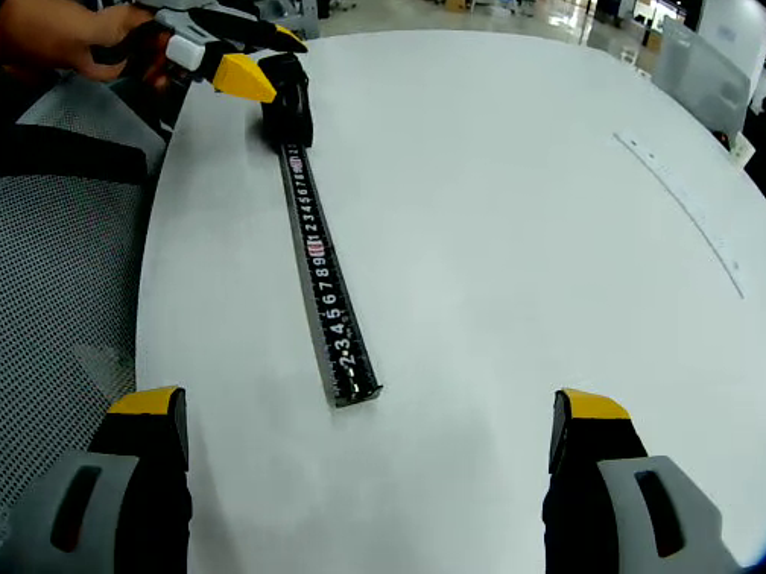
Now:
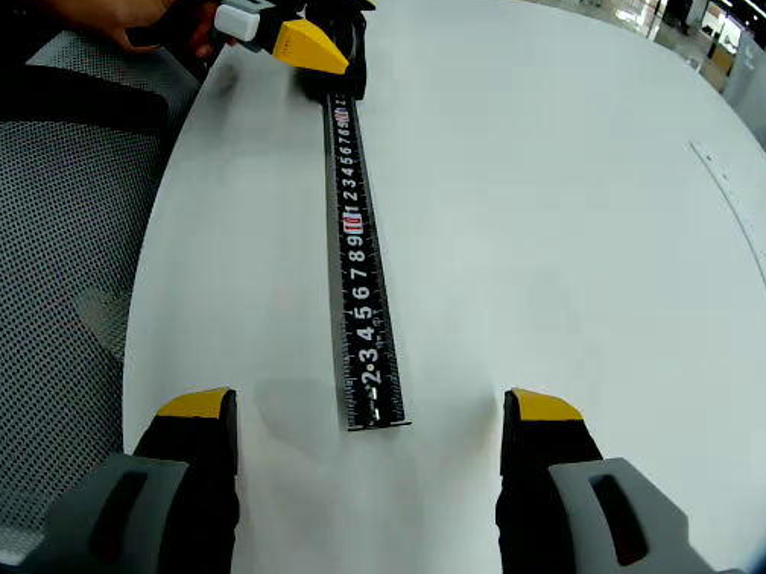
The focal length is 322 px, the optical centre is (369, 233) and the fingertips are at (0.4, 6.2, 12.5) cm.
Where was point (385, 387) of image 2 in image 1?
[359, 366]
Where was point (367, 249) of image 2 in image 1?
[329, 266]
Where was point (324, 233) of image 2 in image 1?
[293, 260]
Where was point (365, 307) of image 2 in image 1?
[334, 309]
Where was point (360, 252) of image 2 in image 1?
[325, 269]
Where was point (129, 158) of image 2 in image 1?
[118, 206]
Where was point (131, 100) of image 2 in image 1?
[114, 153]
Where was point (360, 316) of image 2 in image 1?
[332, 316]
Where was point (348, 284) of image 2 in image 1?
[318, 294]
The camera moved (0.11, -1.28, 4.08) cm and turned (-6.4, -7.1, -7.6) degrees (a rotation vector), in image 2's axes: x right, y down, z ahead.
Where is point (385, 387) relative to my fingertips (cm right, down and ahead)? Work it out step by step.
In image 1: (359, 366)
Lens distortion: small
Without the rotation = (359, 366) rotated by (6.4, 7.1, 7.6) degrees = (384, 326)
Disparity in y = 326 - 387 = -61 px
Pixels from centre = 326 - 233 = 93 px
Depth = (focal length × move down - pixels from centre × move ahead) / disparity = (322 × (-1.28) - 93 × 4.08) / (-61) = (-412.16 - 379.44) / (-61) = -791.6 / (-61) = 13.0 cm
Right of the camera ≈ 0.7 cm
Down from the camera ≈ 6.8 cm
Offset = (right, down, depth) - fingertips = (0.7, 6.8, 13.0) - (0.4, 6.2, 12.5) = (0.3, 0.6, 0.5) cm
Between the fingers? yes
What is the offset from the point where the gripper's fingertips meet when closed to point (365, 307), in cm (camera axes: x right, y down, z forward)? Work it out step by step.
In image 1: (334, 309)
Lens distortion: small
Without the rotation = (334, 309) rotated by (6.4, 7.1, 7.6) degrees = (367, 269)
Disparity in y = 269 - 307 = -38 px
Pixels from centre = 269 - 233 = 36 px
Depth = (focal length × move down - pixels from centre × move ahead) / disparity = (322 × (-1.28) - 36 × 4.08) / (-38) = (-412.16 - 146.88) / (-38) = -559.04 / (-38) = 14.7 cm
Right of the camera = (x - centre x) × depth / focal length = (365 - 369) × 14.7 / 322 = -0.2 cm
Down from the camera = (y - centre y) × depth / focal length = (307 - 233) × 14.7 / 322 = 3.4 cm
Offset = (right, down, depth) - fingertips = (-0.2, 3.4, 14.7) - (0.4, 6.2, 12.5) = (-0.6, -2.8, 2.2) cm
Between the fingers? no
